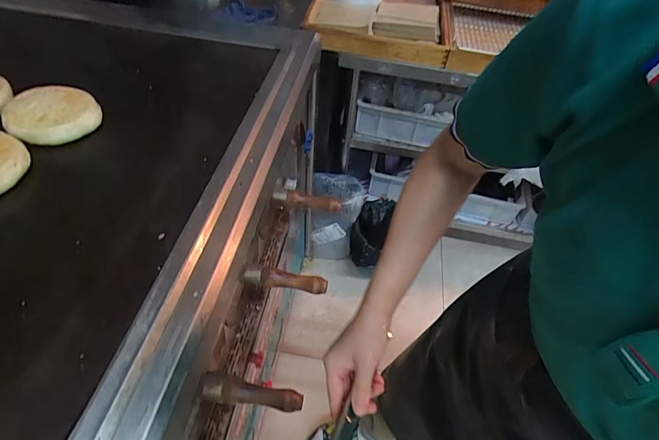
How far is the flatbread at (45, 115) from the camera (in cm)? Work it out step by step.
Edge pixels: (0, 115), (103, 115)
Physical span ≈ 15.5 cm
Span in the image = 103 − 0 = 103 px
Focal length ≈ 380 px
Depth = focal length × physical span ÷ span in the image = 380 × 15.5 ÷ 103 = 57.2 cm
